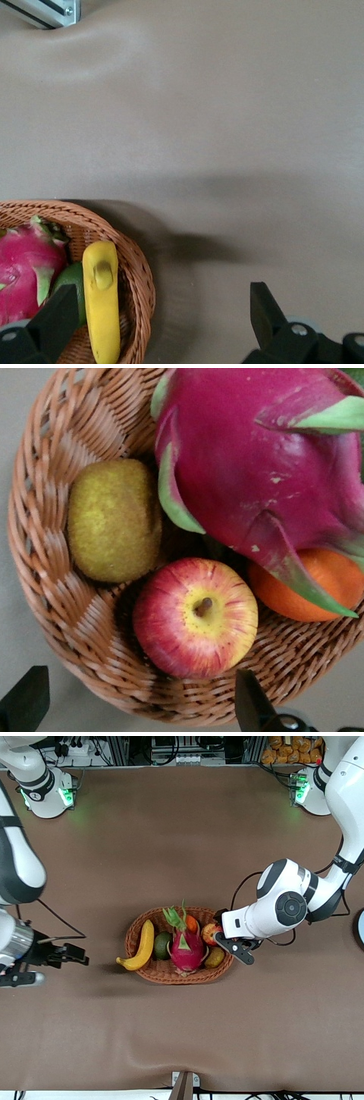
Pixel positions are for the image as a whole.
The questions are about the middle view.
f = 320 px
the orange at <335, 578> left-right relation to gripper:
right
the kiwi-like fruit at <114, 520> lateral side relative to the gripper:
left
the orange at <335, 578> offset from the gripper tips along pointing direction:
3.0 centimeters
